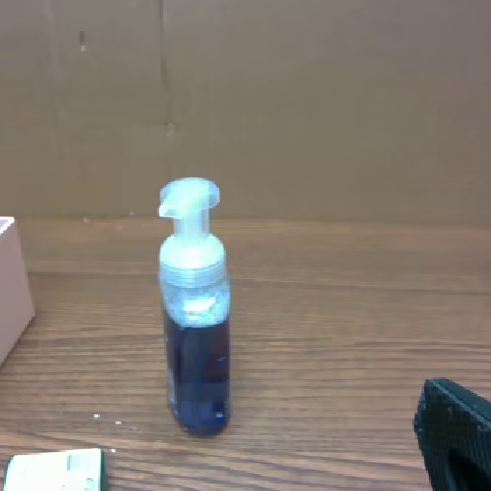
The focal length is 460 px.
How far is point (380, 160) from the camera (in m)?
0.570
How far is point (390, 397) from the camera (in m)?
0.338
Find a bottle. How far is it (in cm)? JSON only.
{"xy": [192, 278], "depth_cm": 25.4}
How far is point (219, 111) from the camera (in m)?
0.570
